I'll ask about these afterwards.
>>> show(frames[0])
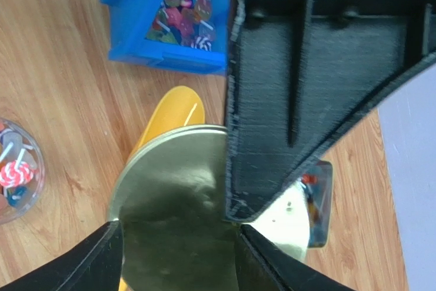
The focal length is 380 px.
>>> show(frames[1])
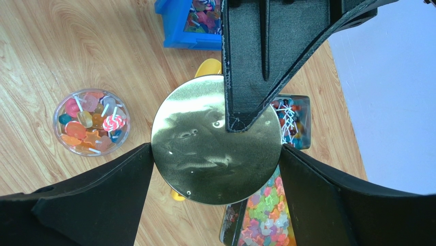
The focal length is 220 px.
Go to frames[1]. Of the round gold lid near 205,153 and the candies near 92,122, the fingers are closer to the round gold lid.
